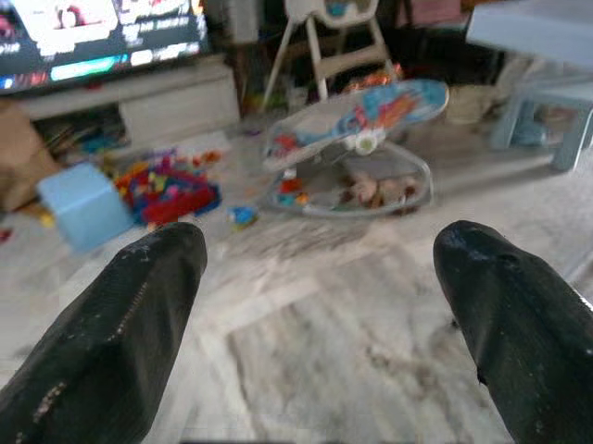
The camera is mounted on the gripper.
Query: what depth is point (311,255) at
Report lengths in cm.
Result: The depth is 121.0 centimetres.
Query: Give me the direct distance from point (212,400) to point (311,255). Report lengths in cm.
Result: My estimate is 50.1 centimetres.
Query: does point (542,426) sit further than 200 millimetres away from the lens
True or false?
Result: False.
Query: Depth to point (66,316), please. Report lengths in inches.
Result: The camera is 2.5 inches from point (66,316).
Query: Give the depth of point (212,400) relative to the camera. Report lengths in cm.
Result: 90.2 centimetres or so.
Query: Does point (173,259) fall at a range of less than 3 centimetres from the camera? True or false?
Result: False.
